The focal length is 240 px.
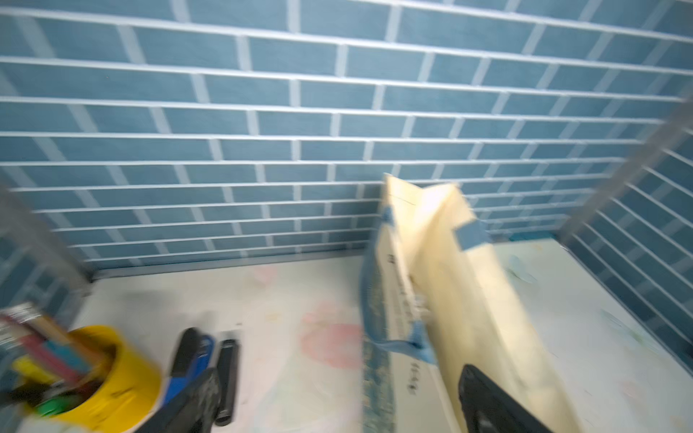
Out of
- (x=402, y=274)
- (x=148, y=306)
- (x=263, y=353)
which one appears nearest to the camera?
(x=402, y=274)

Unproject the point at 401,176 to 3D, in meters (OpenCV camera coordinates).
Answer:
(0.125, -0.105, 0.488)

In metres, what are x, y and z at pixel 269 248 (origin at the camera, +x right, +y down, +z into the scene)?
(-0.160, 0.036, 0.561)

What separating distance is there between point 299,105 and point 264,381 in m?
0.407

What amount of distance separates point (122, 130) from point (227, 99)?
154mm

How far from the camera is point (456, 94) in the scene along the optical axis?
0.398 m

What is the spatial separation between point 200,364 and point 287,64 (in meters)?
0.434

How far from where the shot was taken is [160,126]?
0.351 m

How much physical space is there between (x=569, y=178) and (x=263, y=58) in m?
0.719

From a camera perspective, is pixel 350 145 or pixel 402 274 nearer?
pixel 402 274

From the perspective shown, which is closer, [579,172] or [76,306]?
[76,306]

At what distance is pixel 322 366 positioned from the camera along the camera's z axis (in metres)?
0.412

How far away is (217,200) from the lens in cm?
45.0

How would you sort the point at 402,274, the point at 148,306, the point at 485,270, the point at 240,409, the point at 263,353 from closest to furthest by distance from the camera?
1. the point at 402,274
2. the point at 485,270
3. the point at 240,409
4. the point at 263,353
5. the point at 148,306

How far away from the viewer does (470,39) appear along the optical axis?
349mm

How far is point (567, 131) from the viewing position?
19.42 inches

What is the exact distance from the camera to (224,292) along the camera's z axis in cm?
48.3

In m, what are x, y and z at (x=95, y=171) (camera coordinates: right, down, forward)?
(-0.378, -0.089, 0.376)

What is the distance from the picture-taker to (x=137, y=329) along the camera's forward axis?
42.1 centimetres

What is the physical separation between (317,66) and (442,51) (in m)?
0.184

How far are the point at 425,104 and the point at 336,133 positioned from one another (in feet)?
0.503

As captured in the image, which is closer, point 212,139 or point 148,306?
point 212,139

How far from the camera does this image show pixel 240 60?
316 millimetres
